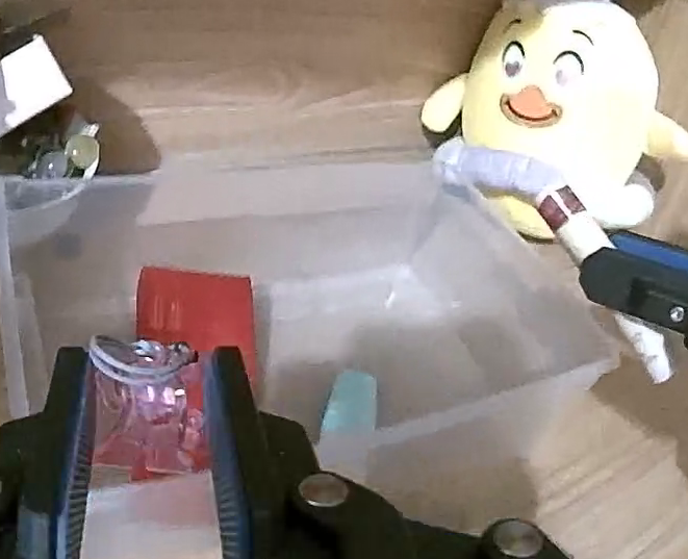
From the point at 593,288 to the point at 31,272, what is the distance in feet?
0.824

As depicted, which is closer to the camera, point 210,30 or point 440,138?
point 210,30

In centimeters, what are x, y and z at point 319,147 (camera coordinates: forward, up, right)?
(48.3, 10.0, -1.8)

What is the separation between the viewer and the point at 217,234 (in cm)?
32.3

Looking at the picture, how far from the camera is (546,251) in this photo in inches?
18.72

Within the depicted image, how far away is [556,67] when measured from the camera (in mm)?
402

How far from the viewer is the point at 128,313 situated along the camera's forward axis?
314 mm

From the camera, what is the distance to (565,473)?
0.322 m

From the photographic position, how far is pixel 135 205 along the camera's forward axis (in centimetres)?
28.7

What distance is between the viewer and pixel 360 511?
7.9 cm

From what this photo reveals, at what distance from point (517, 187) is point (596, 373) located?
0.546 ft

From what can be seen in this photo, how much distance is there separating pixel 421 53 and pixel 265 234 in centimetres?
22.8

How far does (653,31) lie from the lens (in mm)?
446

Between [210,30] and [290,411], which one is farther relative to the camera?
[210,30]

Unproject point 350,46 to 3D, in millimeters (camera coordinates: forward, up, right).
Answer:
(439, 165, 10)

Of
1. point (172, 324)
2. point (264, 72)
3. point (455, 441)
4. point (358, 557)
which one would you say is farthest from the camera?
point (264, 72)

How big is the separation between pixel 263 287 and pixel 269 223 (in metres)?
0.043

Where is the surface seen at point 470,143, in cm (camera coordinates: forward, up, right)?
(47.0, 9.8, 9.9)

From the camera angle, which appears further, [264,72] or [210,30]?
[264,72]

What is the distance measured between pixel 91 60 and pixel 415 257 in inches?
9.33

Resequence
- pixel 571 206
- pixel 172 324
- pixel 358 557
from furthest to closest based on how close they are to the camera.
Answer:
pixel 172 324, pixel 571 206, pixel 358 557

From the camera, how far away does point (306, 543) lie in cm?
7.7

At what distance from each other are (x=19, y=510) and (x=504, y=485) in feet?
0.907
